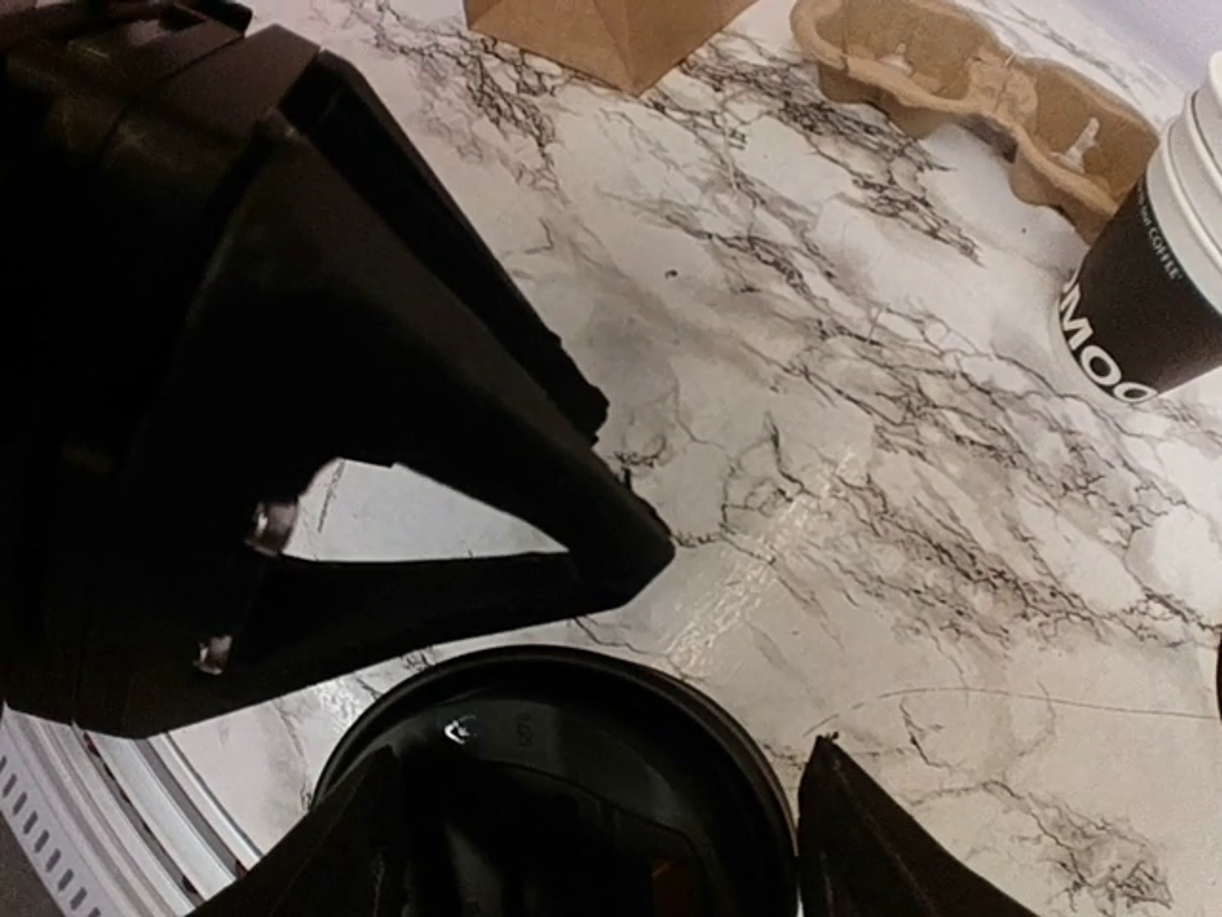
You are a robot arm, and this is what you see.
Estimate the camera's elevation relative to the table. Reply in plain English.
The lens's height over the table is 22.5 cm.
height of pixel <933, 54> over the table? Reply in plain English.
Measured up from the table, pixel <933, 54> is at 1.9 cm.
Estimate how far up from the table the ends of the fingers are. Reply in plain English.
The tool tip's height over the table is 12.0 cm.
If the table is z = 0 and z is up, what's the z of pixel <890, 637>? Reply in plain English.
Measured up from the table, pixel <890, 637> is at 0.0 cm.
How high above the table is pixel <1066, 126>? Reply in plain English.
Measured up from the table, pixel <1066, 126> is at 1.9 cm.
